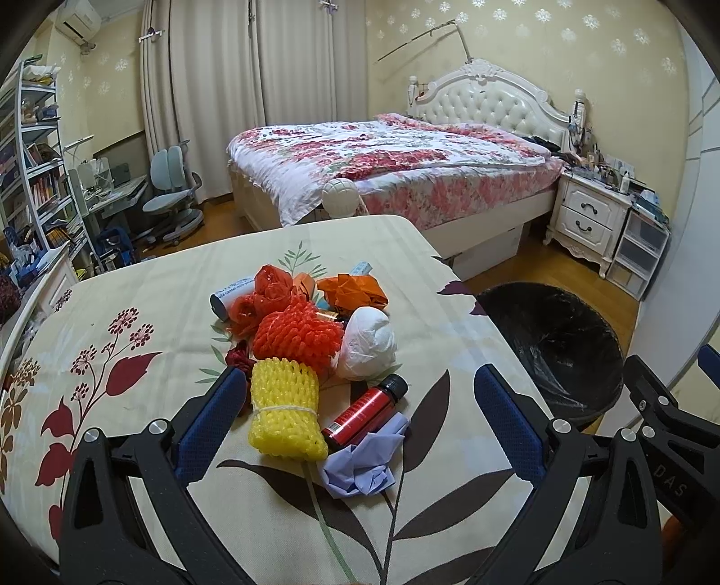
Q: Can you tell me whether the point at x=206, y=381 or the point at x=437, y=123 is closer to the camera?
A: the point at x=206, y=381
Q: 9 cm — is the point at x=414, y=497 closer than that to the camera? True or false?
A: false
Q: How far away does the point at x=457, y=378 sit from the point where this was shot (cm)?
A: 21.6 cm
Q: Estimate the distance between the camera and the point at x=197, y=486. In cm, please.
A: 13.6 cm
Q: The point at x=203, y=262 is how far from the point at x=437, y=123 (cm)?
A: 279.7 cm
